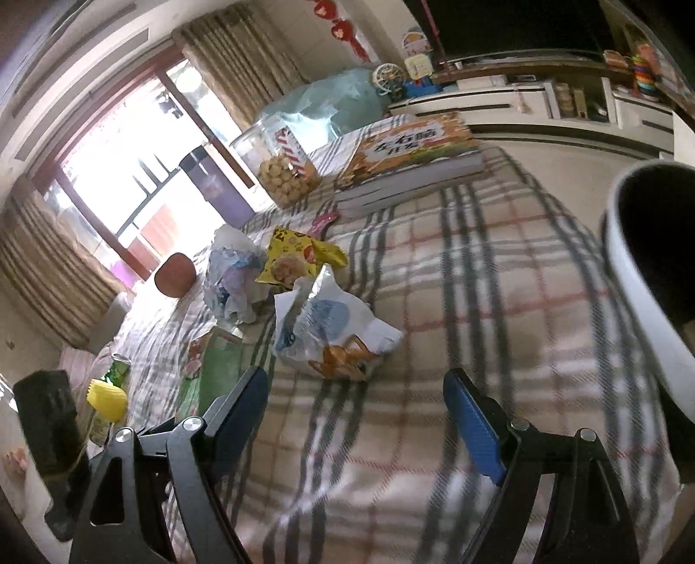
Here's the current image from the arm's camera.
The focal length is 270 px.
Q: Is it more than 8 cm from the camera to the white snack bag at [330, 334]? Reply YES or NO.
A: YES.
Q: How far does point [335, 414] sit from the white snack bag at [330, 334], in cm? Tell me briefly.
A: The distance of the white snack bag at [330, 334] from point [335, 414] is about 4.9 cm.
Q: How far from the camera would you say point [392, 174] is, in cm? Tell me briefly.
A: Point [392, 174] lies at roughly 23.8 cm from the camera.
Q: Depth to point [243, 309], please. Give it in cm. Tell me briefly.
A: The camera is separated from point [243, 309] by 22.3 cm.
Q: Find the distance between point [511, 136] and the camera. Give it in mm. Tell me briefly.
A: The camera is separated from point [511, 136] by 1117 mm.
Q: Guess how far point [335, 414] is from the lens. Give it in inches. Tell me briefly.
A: The depth of point [335, 414] is 5.5 in.
